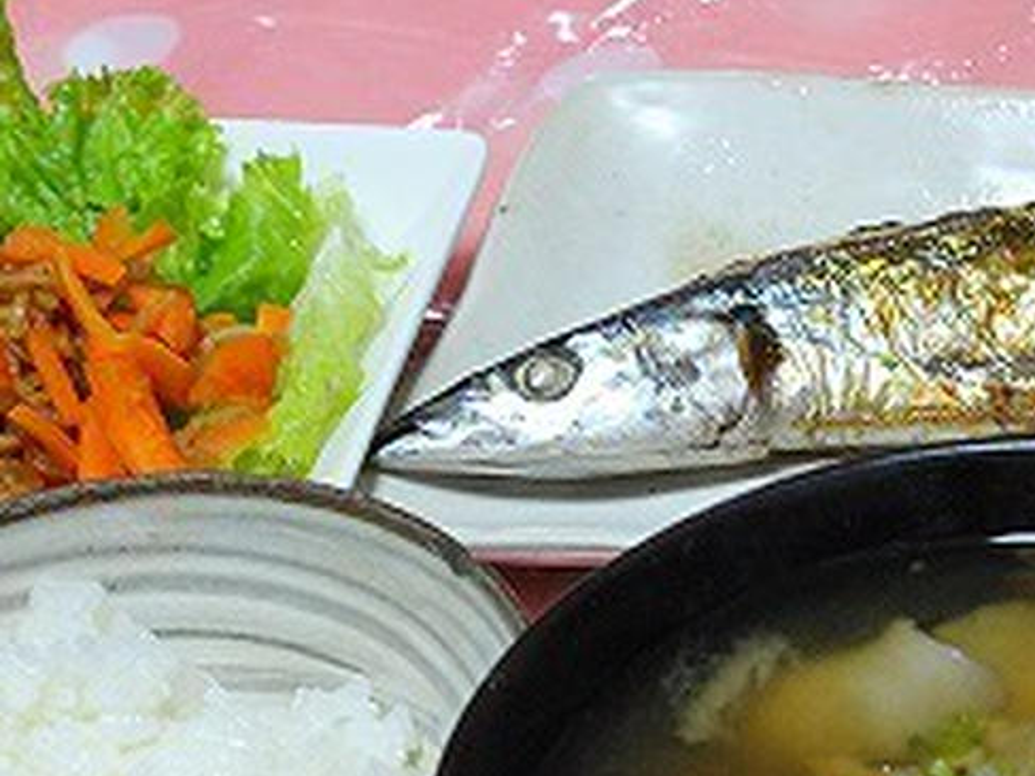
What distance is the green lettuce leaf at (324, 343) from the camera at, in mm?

820

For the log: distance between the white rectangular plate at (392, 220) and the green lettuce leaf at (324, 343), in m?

0.049

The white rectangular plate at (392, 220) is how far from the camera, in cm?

86.0

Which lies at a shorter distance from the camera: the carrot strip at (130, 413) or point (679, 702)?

point (679, 702)

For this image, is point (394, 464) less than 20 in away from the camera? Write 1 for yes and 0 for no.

0

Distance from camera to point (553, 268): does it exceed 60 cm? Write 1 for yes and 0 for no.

1

